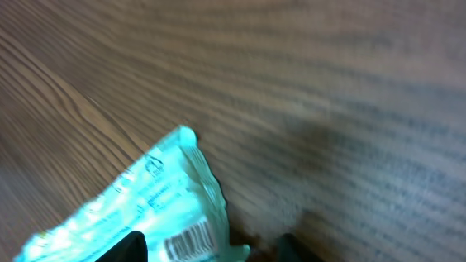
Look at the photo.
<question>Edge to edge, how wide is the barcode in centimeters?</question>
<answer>~1.3 centimetres</answer>
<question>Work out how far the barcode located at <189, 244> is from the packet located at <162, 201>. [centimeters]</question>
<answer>~2.5 centimetres</answer>
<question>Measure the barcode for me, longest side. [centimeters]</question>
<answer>~2.4 centimetres</answer>
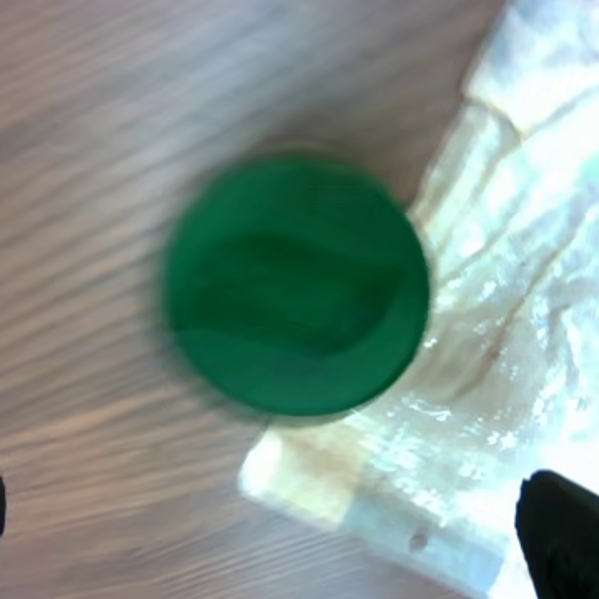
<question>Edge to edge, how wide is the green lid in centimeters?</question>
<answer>~6.1 centimetres</answer>
